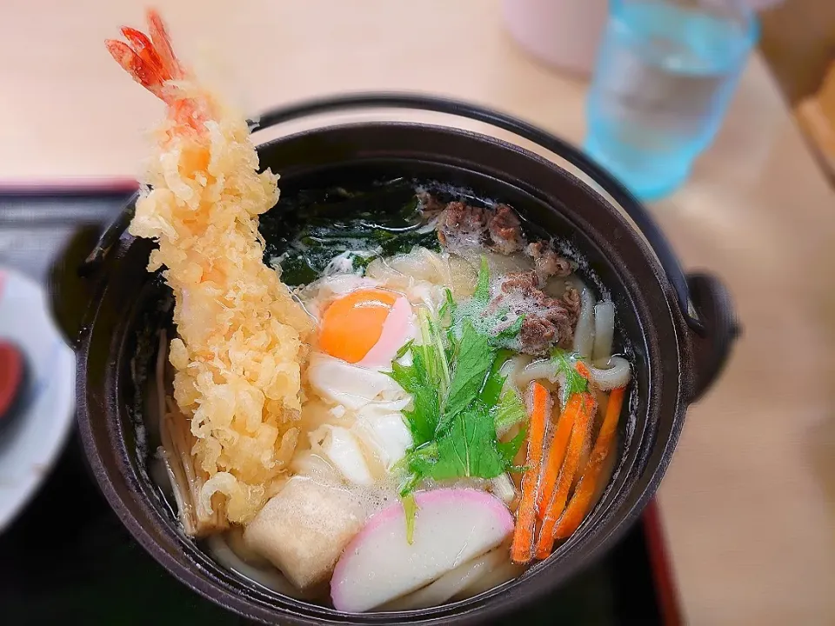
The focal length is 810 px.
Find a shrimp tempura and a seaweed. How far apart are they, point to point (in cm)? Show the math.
Shrimp tempura: at (216, 293), depth ≈ 22.4 cm
Seaweed: at (344, 229), depth ≈ 28.0 cm
Offset in the image plane ≈ 3.8 cm
Depth offset = 28.0 - 22.4 = 5.6 cm
Total distance = √(offset in the image plane² + depth offset²) = √(3.8² + 5.6²) = 6.8 cm
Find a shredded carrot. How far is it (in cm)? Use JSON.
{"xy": [531, 476], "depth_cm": 23.3}
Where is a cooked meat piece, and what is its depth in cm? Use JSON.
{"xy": [538, 312], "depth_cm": 25.5}
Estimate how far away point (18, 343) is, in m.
0.29
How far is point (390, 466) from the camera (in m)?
0.23
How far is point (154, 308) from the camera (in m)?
0.24
